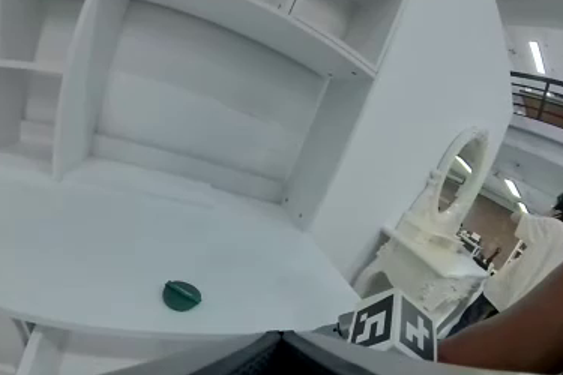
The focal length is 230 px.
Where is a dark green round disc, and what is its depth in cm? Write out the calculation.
Pixel: (180, 294)
Opposite edges: (162, 296), (200, 296)
Span in pixels = 200 - 162 = 38 px
Actual span: about 5.3 cm
Depth = focal length * actual span / span in pixels = 230 * 5.3 / 38 = 32.1 cm
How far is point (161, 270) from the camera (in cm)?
33.8
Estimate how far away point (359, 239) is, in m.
1.220
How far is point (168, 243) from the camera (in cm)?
40.5
